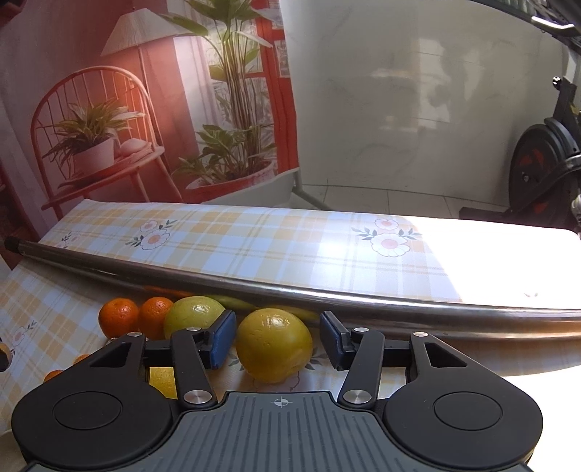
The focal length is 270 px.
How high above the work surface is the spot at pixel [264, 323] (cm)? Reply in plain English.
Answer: It's 4.2 centimetres up.
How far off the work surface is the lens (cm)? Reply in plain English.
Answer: The camera is at 16.6 centimetres.
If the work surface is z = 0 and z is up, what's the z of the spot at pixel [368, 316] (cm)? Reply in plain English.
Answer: Its height is 2.2 centimetres.
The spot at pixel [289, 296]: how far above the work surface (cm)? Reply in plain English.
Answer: It's 2.7 centimetres up.
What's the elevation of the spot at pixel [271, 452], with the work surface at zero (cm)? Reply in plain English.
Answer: Its height is 11.3 centimetres.
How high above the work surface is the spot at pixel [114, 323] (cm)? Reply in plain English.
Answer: It's 2.4 centimetres up.
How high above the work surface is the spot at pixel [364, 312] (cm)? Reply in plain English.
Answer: Its height is 2.4 centimetres.
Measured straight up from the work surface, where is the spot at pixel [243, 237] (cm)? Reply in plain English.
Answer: It's 0.0 centimetres up.
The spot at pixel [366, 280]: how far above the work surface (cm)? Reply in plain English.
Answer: It's 0.0 centimetres up.
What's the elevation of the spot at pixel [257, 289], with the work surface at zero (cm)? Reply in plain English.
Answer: Its height is 2.8 centimetres.
